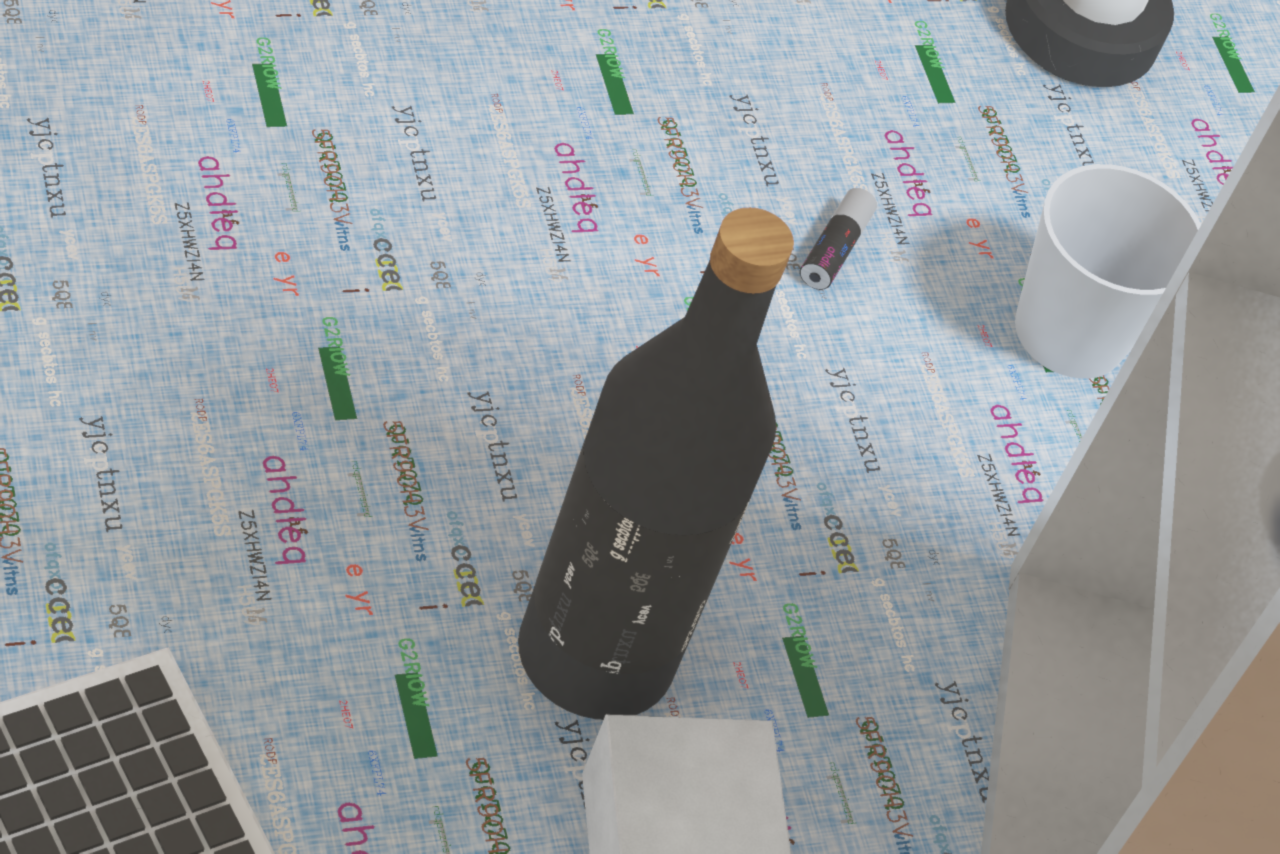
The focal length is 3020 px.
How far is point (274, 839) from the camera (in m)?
1.318
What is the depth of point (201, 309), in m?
1.486
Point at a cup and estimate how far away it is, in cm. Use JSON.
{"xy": [1112, 245], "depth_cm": 159.6}
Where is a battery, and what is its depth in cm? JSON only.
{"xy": [838, 238], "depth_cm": 158.5}
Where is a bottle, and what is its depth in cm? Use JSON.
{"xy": [659, 489], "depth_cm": 125.4}
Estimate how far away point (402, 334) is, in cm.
150.5
